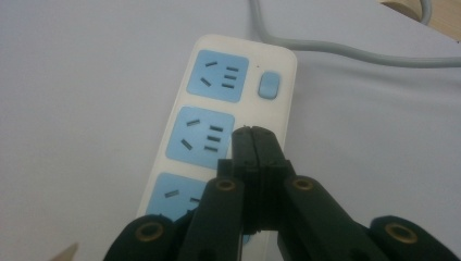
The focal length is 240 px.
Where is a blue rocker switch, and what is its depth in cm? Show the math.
Location: (266, 85)
Edges: (259, 83), (278, 87)
Span in the image = √((278 - 259)² + (87 - 83)²) = 19 px
Actual span ≈ 1.2 cm
Distance = focal length · actual span / span in the image = 240 · 1.2 / 19 = 15.2 cm
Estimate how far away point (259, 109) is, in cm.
14.6
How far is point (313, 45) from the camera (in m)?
0.164
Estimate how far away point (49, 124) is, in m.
0.173
